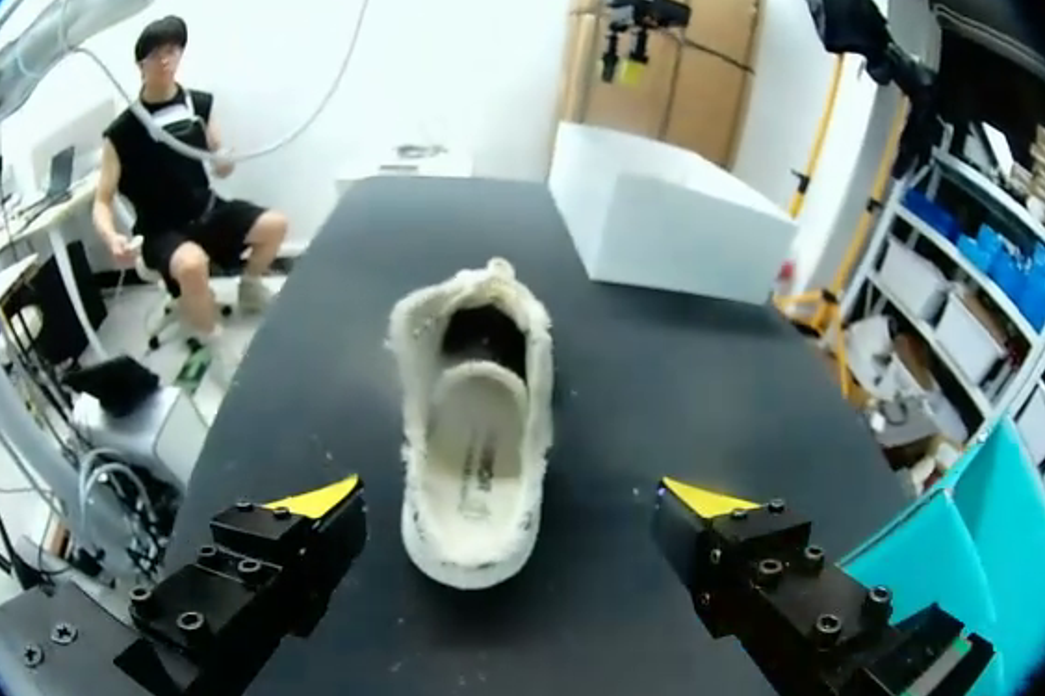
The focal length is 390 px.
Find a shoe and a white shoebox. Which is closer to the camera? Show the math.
Shoe: pixel (472, 440), depth ≈ 23.6 cm
White shoebox: pixel (682, 223), depth ≈ 42.4 cm
Comparison: 23.6 < 42.4
Closer to the camera: shoe
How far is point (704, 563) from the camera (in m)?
0.070
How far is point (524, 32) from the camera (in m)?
1.150
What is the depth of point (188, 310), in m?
0.978
